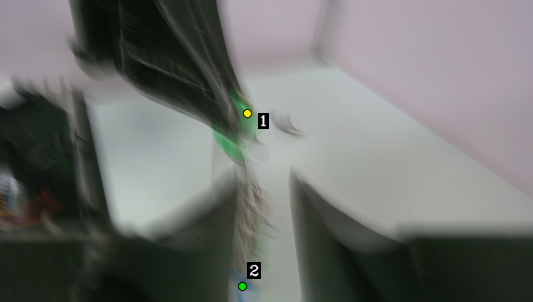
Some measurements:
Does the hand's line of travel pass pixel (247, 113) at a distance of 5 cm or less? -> Yes.
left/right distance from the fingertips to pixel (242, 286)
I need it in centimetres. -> 3.3 cm to the left.
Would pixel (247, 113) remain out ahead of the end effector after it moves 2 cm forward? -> Yes.
